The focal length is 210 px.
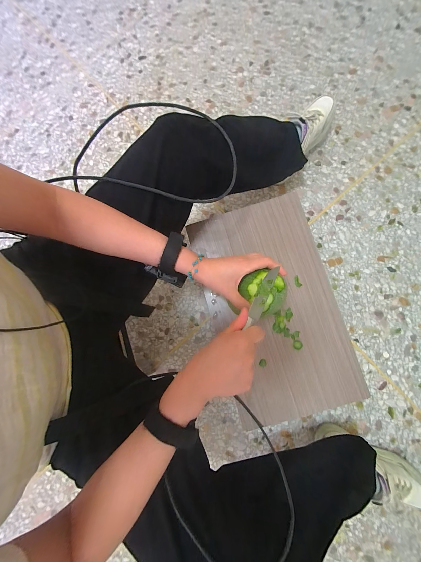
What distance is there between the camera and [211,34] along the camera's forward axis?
2.570ft

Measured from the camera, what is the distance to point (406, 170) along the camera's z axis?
2.101 feet

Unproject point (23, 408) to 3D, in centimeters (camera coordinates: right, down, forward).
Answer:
(-16.8, 11.9, 19.2)

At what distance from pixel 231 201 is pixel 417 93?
745 millimetres

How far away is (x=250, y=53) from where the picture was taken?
781 millimetres

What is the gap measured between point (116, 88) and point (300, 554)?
126.7 centimetres

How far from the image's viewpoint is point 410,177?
635 mm

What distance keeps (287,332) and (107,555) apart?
1.337 feet

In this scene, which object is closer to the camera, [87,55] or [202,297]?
[202,297]

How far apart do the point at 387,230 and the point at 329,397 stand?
1.711 ft

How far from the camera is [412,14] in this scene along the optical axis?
31.58 inches

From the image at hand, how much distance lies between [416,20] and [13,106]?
1521 millimetres

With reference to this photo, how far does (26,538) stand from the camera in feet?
0.651

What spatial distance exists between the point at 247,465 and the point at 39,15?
1.646 meters

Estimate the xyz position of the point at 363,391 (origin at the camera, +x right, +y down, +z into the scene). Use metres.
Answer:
(0.333, 0.242, 0.410)

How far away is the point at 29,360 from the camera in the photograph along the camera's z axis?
0.209m

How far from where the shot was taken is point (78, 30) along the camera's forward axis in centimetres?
87.8

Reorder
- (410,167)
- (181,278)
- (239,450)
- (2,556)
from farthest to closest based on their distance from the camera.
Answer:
(410,167) → (239,450) → (181,278) → (2,556)

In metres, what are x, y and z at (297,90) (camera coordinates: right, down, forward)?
(0.303, -0.633, 0.732)

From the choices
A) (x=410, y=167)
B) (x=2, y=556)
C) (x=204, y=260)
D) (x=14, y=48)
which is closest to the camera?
(x=2, y=556)

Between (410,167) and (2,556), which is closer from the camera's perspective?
(2,556)

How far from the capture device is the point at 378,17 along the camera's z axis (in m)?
0.804

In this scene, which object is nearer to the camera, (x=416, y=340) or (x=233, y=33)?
(x=416, y=340)
